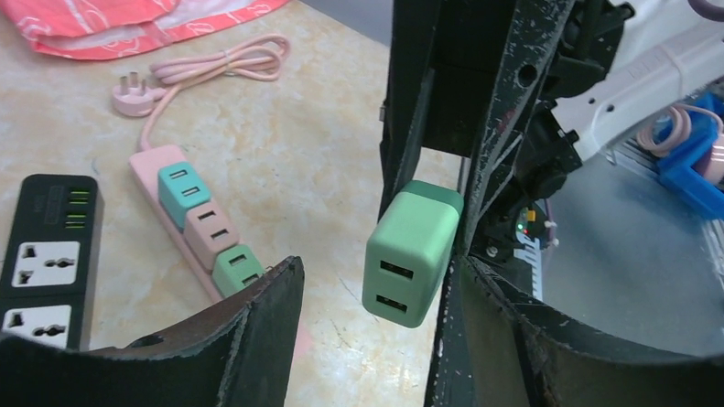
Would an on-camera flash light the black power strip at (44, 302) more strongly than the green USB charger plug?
No.
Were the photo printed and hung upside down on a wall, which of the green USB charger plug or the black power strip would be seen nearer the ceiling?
The black power strip.
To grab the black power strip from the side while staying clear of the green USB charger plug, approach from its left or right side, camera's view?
Left.
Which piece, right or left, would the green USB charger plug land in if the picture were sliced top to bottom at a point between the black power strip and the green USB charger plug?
Right.
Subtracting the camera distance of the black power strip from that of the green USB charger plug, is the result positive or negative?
Negative.
